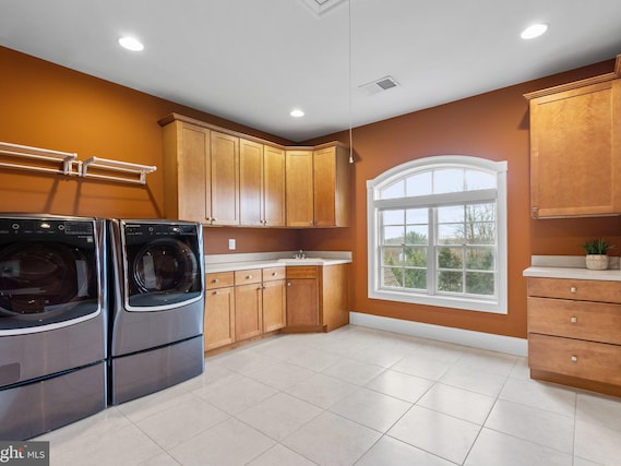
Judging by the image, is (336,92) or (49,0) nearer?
(49,0)

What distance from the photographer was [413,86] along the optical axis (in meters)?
3.26

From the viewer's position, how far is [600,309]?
2374 mm

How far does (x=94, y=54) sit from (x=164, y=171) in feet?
3.78

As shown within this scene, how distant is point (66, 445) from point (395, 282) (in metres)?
3.46

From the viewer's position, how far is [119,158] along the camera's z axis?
318cm

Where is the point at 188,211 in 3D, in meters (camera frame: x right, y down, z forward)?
(-1.26, -0.23, 3.40)

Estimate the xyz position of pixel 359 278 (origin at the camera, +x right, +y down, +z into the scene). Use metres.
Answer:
(0.68, 0.63, 4.43)

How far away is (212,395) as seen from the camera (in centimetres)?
257

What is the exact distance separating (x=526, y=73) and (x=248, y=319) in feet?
12.3

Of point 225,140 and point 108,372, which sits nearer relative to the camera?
point 108,372

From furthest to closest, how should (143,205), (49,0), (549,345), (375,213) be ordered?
(375,213)
(143,205)
(549,345)
(49,0)

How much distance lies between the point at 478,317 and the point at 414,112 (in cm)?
249

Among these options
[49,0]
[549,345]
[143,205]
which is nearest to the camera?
[49,0]

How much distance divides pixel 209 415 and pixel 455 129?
363cm

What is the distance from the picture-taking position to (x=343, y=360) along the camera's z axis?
3.20 metres

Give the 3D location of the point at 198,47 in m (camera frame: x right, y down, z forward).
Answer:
(-0.90, -1.49, 2.63)

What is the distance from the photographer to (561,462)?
5.54ft

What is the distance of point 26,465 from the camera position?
1851 mm

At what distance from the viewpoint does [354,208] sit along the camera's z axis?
4.52m

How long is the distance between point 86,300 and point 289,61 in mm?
2467

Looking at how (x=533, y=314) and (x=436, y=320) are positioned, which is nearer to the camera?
(x=533, y=314)

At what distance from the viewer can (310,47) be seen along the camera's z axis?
2631 mm
